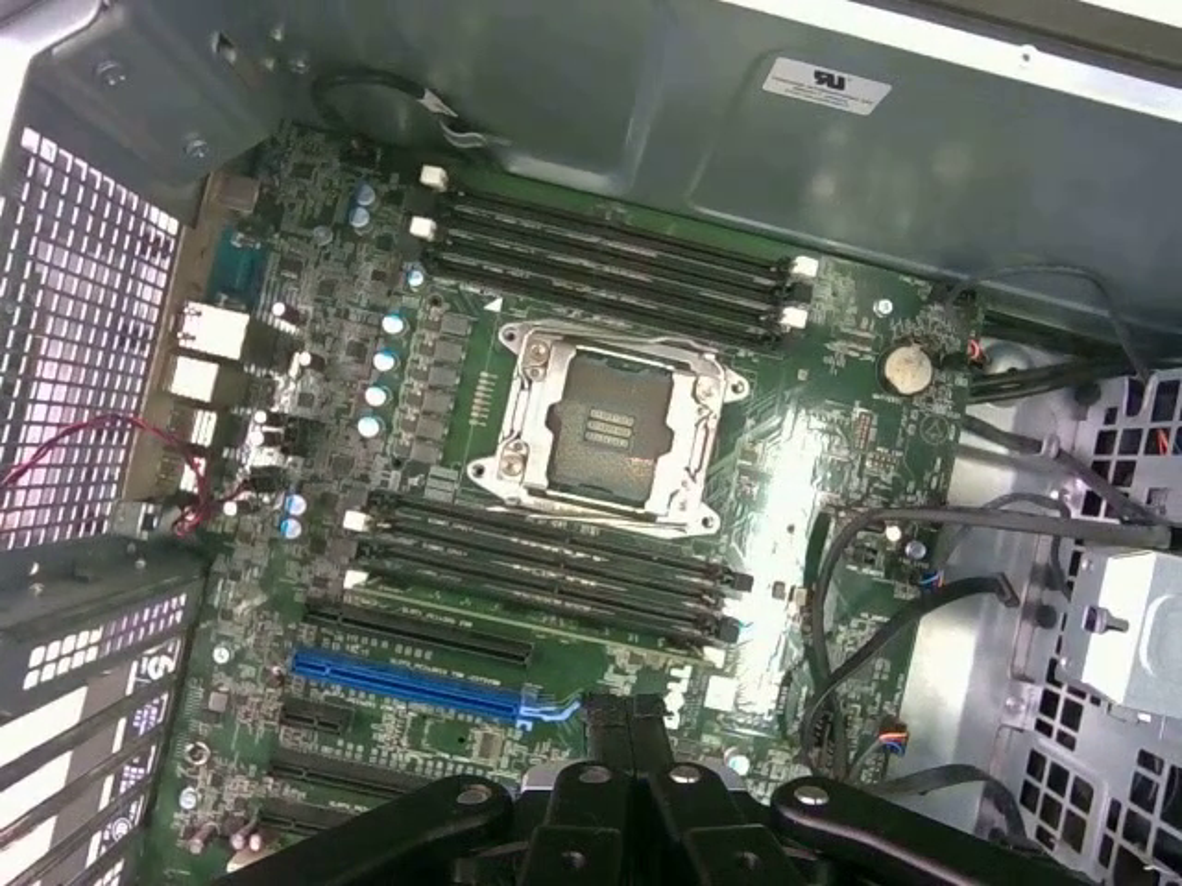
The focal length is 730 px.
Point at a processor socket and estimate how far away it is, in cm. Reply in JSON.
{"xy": [610, 429], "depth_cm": 29.1}
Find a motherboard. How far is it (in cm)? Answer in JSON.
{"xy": [543, 438], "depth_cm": 28.5}
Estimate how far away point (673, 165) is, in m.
0.257
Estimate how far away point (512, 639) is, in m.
0.291
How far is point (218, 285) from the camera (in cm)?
27.5
